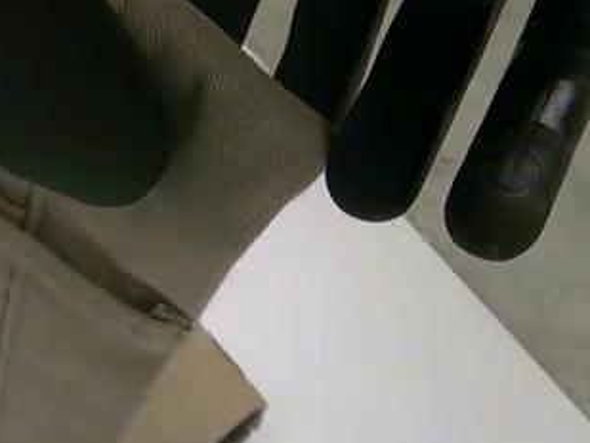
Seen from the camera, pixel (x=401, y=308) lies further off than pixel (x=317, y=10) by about fifty-two centimetres.
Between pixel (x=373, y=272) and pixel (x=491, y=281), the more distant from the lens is pixel (x=491, y=281).
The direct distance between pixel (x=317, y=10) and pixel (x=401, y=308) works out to fifty-four centimetres.
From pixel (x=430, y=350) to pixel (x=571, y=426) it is twenty centimetres.
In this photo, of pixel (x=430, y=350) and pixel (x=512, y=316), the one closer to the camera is pixel (x=430, y=350).
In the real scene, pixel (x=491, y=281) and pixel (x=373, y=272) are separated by eighteen centimetres, point to point.
